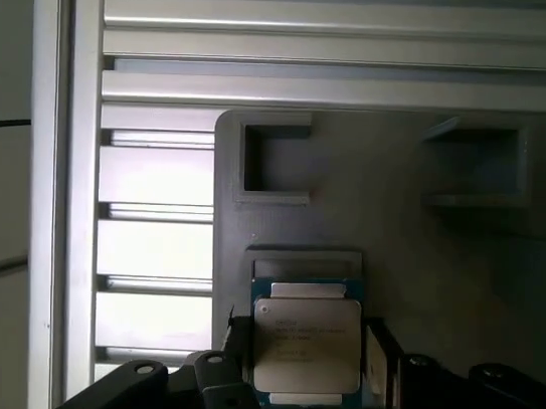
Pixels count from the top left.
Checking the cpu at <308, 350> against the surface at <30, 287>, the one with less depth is the cpu at <308, 350>.
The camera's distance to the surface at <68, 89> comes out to 0.217 metres.
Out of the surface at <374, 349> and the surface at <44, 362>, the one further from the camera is the surface at <44, 362>.
